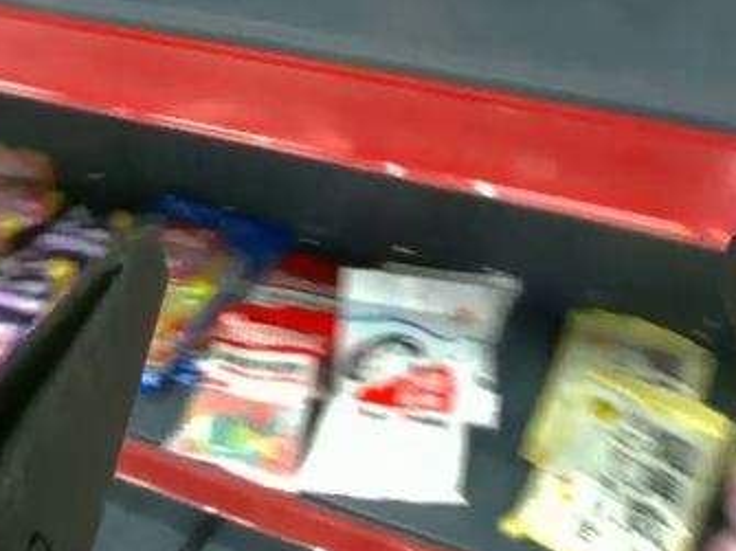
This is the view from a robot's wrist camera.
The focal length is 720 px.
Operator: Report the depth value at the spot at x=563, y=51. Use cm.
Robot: Around 30.6 cm
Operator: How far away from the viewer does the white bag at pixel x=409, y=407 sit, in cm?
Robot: Around 63.6 cm
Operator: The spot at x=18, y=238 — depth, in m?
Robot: Around 0.872 m
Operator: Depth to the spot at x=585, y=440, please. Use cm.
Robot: Around 61.8 cm
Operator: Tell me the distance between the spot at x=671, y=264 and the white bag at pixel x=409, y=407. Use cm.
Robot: Around 28.4 cm
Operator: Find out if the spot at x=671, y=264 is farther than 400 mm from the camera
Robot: Yes
